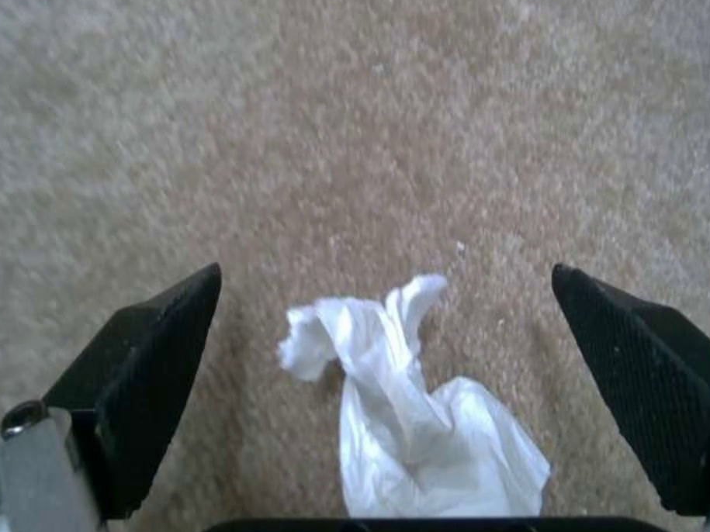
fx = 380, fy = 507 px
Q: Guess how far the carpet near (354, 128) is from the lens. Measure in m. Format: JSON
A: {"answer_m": 0.177}
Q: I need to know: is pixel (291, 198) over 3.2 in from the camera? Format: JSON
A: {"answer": true}
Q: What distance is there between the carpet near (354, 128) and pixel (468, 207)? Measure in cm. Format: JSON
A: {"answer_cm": 5.9}
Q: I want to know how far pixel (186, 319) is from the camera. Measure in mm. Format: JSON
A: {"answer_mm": 99}
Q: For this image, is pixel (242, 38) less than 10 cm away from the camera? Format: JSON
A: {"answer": false}
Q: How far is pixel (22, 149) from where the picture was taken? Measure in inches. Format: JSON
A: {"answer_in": 5.7}
